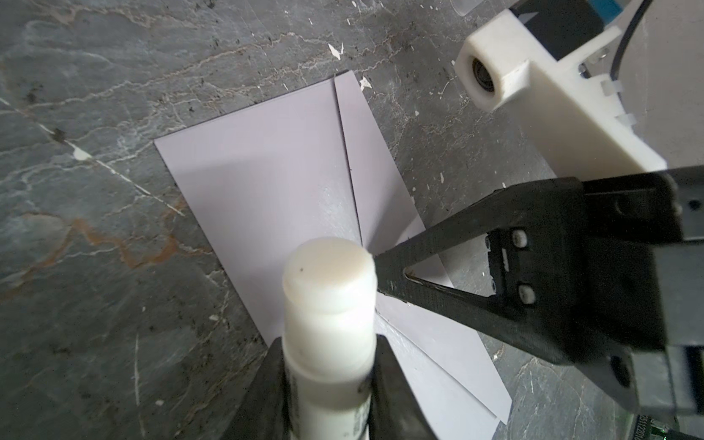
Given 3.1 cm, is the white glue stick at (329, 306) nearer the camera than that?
no
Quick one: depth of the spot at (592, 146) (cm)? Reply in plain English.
About 12.2 cm from the camera.
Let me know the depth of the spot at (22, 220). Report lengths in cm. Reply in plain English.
About 7.6 cm from the camera.
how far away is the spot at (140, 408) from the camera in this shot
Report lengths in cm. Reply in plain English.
Approximately 8.9 cm.
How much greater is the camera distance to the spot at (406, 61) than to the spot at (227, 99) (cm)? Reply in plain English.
Roughly 7.9 cm farther from the camera.
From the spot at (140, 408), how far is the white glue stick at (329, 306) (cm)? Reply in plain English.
7.8 cm
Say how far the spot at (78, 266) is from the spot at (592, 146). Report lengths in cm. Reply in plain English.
Looks like 19.1 cm.
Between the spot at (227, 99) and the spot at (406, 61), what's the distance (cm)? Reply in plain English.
I'd say 13.4 cm.
